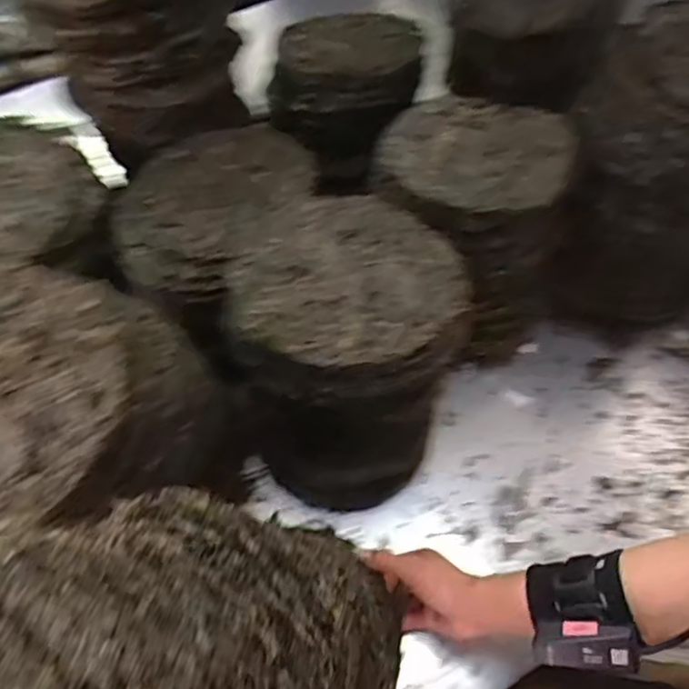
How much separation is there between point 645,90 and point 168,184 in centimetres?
49.9

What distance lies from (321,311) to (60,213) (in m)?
0.362

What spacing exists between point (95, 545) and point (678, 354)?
79.0 centimetres

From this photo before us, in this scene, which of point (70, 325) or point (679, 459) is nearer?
point (70, 325)

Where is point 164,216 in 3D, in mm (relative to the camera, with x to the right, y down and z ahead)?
(-193, -137, 689)

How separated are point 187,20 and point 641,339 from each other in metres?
0.682

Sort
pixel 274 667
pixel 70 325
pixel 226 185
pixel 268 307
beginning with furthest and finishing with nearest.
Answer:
pixel 226 185 > pixel 268 307 > pixel 70 325 > pixel 274 667

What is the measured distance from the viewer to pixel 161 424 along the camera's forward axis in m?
0.518

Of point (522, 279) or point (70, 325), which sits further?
point (522, 279)

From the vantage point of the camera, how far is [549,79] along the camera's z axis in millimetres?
914

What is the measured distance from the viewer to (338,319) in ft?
1.806

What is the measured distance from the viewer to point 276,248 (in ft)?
1.959

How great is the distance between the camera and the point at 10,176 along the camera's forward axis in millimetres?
708

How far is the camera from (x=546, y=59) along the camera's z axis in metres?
0.851

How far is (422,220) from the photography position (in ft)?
2.102

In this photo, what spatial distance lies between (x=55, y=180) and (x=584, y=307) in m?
0.660

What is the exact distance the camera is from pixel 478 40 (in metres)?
0.877

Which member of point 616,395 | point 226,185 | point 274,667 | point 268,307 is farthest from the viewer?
point 616,395

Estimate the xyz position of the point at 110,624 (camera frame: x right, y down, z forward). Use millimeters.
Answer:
(-89, 106, 245)

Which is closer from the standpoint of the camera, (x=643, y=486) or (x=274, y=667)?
(x=274, y=667)

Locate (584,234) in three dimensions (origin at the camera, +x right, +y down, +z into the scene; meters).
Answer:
(0.272, -0.125, 0.726)

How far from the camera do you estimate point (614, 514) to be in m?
0.738

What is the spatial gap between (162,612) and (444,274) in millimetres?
402
